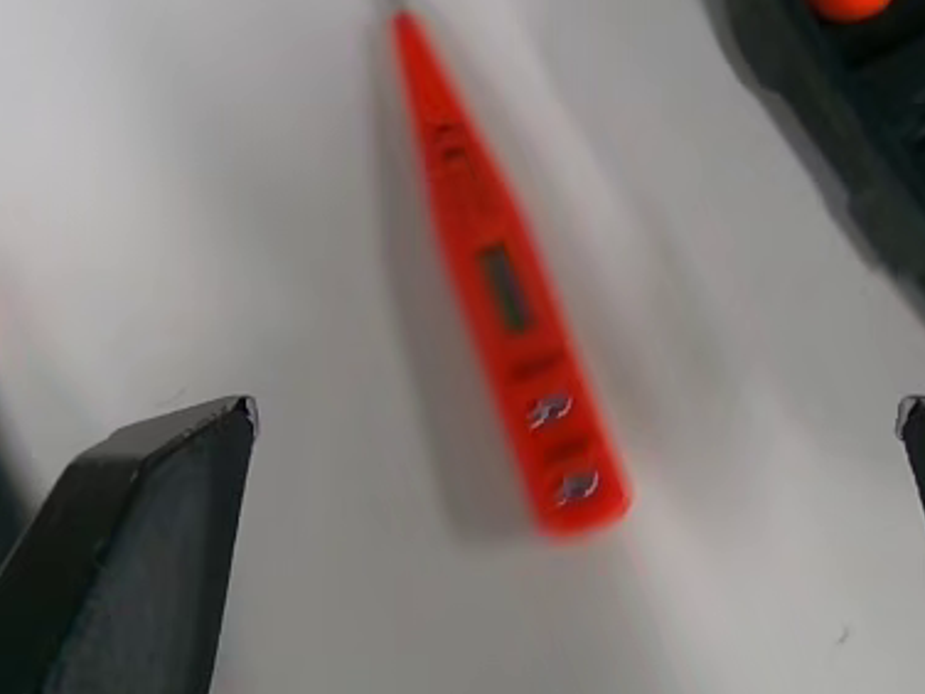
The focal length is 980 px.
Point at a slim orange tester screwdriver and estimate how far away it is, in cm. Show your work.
Pixel: (567, 458)
Opposite edges: (445, 249), (526, 220)
Apparent span = √((526 - 445)² + (249 - 220)²) = 86 px
Actual span ≈ 1.5 cm
Depth = focal length × actual span / apparent span = 980 × 1.5 / 86 = 17.1 cm
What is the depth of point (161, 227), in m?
0.176
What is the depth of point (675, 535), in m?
0.172
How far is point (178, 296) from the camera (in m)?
0.174
